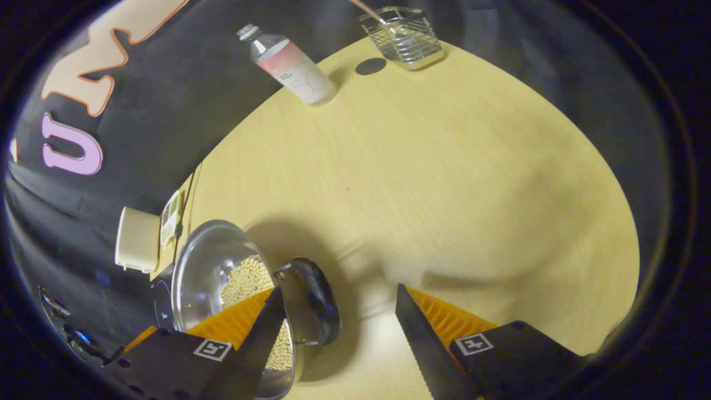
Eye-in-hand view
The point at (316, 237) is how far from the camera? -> Approximately 24.7 cm
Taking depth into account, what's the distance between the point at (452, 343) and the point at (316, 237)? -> Approximately 19.9 cm
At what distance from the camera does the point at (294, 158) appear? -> Approximately 30.9 cm
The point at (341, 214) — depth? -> Approximately 24.1 cm
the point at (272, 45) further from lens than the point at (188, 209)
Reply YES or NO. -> NO
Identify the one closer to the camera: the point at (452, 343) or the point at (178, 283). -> The point at (452, 343)
